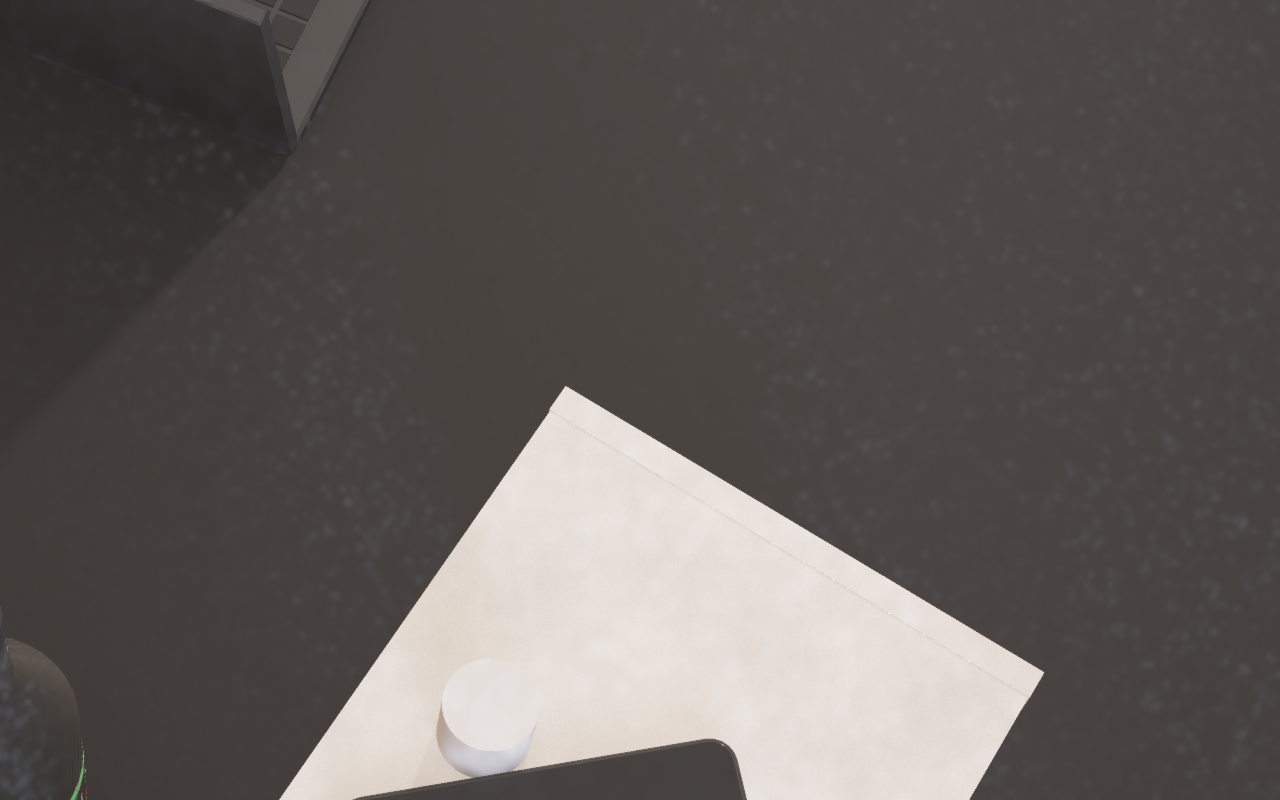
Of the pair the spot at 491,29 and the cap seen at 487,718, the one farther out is the spot at 491,29.
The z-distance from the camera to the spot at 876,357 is 153 cm.
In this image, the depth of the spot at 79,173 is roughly 152 cm.
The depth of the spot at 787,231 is 156 cm.
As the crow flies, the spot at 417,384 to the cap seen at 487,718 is 40 cm.
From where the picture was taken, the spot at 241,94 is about 146 cm away.
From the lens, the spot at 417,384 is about 150 cm away.
